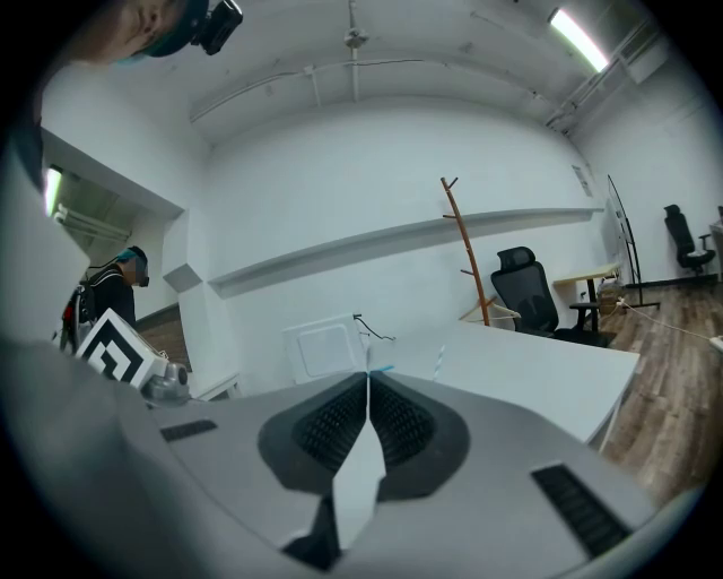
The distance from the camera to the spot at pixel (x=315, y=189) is 1.148 m.
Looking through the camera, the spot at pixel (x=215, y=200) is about 1.148 m away.
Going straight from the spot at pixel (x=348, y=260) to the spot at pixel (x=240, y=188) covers 1.165 m.
